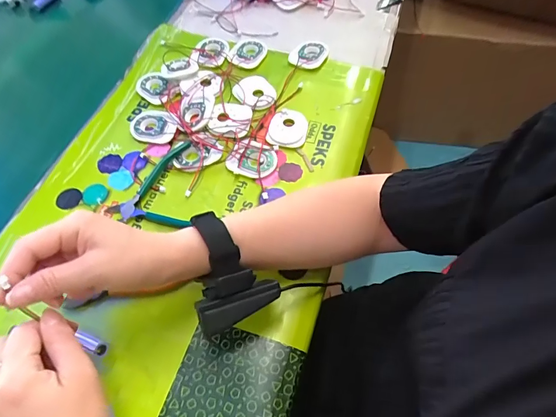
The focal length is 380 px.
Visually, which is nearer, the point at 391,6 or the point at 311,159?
the point at 311,159

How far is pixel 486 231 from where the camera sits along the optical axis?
0.850ft

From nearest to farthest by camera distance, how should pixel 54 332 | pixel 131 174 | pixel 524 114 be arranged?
pixel 54 332 → pixel 131 174 → pixel 524 114

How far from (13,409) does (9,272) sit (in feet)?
0.288

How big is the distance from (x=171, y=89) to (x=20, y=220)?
9.57 inches

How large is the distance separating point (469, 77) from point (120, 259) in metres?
1.238

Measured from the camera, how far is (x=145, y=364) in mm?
355

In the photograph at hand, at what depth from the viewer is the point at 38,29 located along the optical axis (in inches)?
27.63

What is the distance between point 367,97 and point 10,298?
17.44 inches

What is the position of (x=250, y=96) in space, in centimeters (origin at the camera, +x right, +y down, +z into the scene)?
(-3.6, -14.7, 50.4)

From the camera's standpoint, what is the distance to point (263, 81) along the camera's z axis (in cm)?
51.7

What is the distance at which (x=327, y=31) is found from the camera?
0.634 metres

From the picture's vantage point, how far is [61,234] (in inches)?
11.09

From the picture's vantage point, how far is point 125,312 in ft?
1.213

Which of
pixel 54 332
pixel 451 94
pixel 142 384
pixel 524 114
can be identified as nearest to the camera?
pixel 54 332

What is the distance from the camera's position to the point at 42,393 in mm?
241

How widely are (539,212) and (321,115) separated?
1.025ft

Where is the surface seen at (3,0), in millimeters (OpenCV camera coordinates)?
(-472, -357, 660)

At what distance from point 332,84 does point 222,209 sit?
9.25 inches

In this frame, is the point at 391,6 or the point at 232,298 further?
the point at 391,6

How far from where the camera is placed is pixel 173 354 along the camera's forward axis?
0.360 metres

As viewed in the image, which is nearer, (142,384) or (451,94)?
(142,384)

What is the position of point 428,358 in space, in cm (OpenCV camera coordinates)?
(10.7, 10.6, 27.2)
